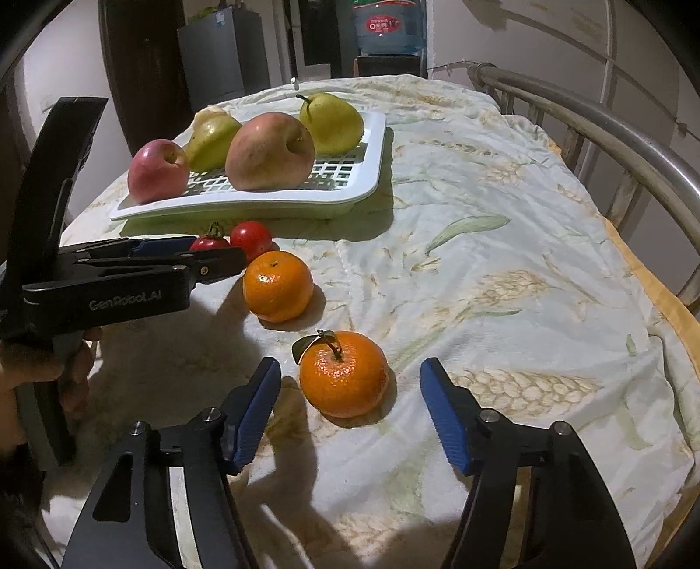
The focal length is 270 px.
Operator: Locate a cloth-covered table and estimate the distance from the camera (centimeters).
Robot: <502, 244>, 17.6 cm
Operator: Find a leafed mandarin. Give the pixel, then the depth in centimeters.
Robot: <344, 374>, 10.2 cm
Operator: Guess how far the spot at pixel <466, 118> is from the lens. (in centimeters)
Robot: 37.8
